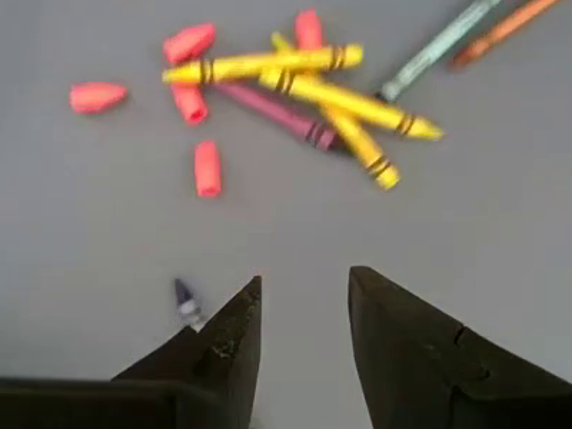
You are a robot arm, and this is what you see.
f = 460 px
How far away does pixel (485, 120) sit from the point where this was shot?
23.5 centimetres

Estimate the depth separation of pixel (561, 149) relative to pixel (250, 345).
15.8 centimetres

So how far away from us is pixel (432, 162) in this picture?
23.2 centimetres

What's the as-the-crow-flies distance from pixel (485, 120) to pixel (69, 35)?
21.0 centimetres

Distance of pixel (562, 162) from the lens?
23.7 centimetres

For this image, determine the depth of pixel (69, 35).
22.0 centimetres

